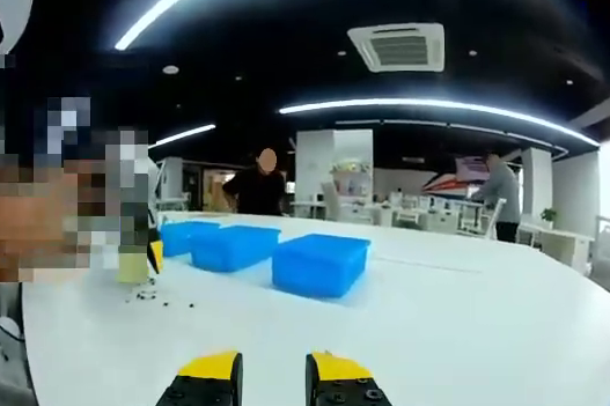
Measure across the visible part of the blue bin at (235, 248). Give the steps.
Real size ~ 17.4 cm
Opposite edges: (192, 255), (277, 241)
Size in the image = sqrt((277 - 192)**2 + (255 - 241)**2) = 86 px
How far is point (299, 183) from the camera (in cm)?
480.2
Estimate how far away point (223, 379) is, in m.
0.08
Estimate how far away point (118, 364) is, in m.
0.15
